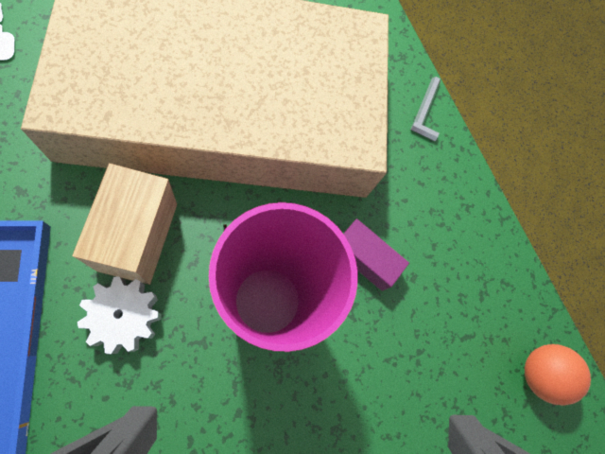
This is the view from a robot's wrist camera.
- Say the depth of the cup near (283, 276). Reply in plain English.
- Looking through the camera, the cup near (283, 276) is about 321 mm away.
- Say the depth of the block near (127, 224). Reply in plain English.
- Looking through the camera, the block near (127, 224) is about 271 mm away.
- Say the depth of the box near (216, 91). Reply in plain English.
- Looking through the camera, the box near (216, 91) is about 302 mm away.
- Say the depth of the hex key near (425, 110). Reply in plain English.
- Looking through the camera, the hex key near (425, 110) is about 373 mm away.
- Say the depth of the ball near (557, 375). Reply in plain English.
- Looking through the camera, the ball near (557, 375) is about 298 mm away.
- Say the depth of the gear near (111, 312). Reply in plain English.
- Looking through the camera, the gear near (111, 312) is about 286 mm away.
